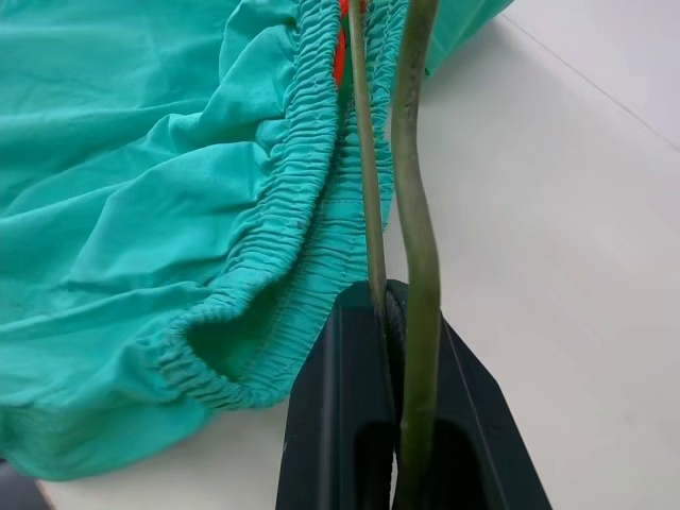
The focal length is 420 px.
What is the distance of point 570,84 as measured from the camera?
282 millimetres

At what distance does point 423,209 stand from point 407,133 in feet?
0.037

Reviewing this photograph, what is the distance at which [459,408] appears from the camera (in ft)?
0.198

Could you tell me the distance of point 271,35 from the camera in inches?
4.90

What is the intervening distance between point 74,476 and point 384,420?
119 millimetres

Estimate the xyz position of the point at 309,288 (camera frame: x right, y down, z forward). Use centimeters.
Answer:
(-0.7, 0.8, 10.7)

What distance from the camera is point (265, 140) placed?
0.125 m

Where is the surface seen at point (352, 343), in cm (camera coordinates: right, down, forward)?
(0.3, 1.4, 6.7)

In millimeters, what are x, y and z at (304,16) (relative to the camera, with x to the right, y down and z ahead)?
(-9, -71, 121)

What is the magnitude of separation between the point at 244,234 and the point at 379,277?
4.1cm

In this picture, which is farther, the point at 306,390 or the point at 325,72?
the point at 325,72

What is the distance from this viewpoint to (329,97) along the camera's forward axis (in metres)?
0.118

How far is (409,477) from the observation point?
61 millimetres

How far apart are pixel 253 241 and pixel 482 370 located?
0.065 m

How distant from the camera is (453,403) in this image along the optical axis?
61mm

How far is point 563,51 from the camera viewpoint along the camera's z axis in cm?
29.5

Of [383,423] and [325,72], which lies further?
[325,72]

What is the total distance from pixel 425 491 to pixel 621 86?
1.110 ft

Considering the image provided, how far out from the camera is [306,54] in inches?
4.73

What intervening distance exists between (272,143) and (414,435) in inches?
3.61
